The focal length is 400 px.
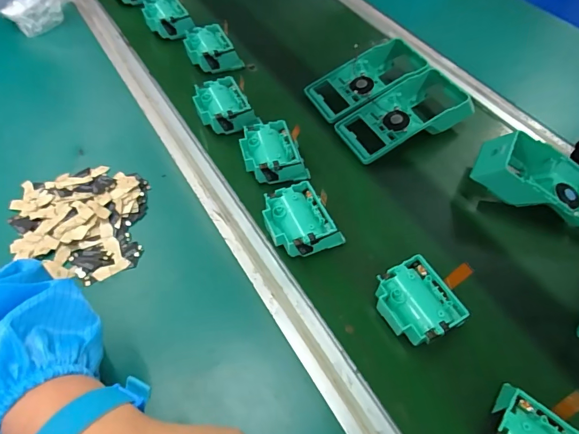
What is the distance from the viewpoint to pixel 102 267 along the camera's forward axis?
42.1 centimetres

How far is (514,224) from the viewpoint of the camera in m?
0.48

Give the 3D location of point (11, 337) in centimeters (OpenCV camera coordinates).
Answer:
(-17.4, 7.5, 24.8)

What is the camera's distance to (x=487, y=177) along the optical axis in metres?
0.48

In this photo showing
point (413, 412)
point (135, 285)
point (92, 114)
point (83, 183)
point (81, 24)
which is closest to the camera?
point (413, 412)

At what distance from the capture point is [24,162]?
0.57m

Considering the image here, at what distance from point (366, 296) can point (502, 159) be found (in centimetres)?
23.5

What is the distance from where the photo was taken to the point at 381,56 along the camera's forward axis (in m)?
0.63

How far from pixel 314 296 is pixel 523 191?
276 mm

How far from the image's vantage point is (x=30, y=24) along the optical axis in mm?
654

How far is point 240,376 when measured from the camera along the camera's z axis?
36.8 cm

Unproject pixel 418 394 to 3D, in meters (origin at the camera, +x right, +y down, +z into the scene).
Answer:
(0.120, 0.164, 0.368)

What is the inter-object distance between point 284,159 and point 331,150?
10.3 centimetres

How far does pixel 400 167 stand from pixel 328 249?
16.3 centimetres

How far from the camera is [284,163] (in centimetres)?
47.0

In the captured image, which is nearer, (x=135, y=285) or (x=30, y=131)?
(x=135, y=285)

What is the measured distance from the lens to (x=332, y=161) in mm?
541

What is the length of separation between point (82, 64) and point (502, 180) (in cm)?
63.5

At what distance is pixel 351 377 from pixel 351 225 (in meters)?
0.17

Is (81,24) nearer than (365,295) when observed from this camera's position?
No

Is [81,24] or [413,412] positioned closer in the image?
[413,412]

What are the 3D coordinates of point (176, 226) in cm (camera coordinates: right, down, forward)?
(-13.0, 1.1, 45.7)

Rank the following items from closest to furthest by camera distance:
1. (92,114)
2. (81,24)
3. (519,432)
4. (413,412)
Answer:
(519,432)
(413,412)
(92,114)
(81,24)
